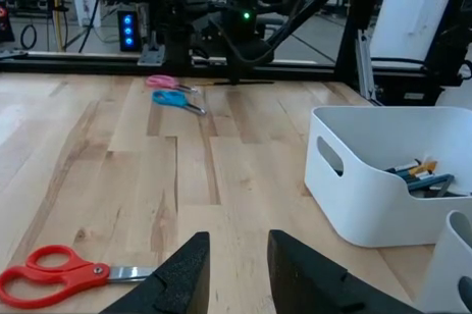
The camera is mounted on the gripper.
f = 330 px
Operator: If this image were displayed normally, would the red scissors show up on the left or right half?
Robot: left
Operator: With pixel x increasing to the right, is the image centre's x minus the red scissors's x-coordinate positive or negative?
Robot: positive
